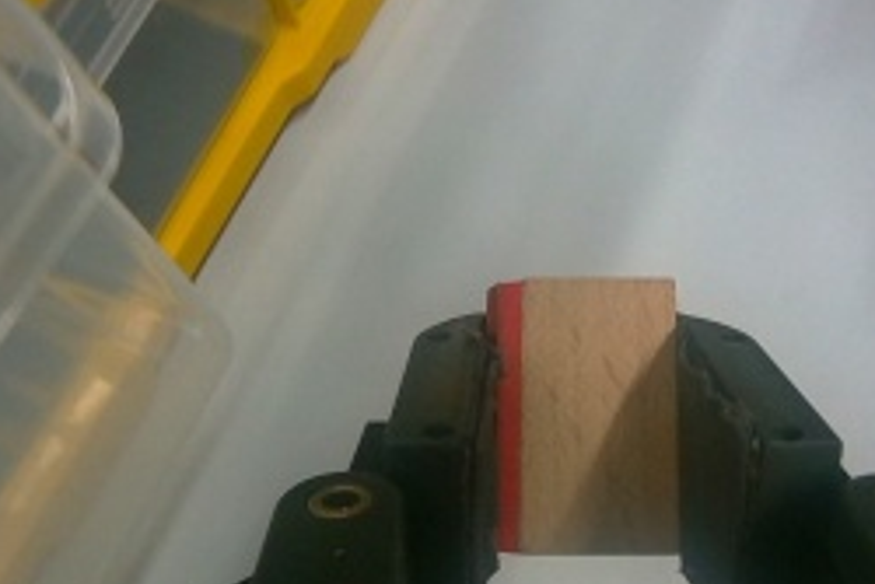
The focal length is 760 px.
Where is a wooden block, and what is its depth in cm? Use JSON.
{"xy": [586, 393], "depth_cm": 8.8}
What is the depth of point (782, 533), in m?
0.07
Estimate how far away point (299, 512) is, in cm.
6.8
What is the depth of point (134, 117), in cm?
20.8
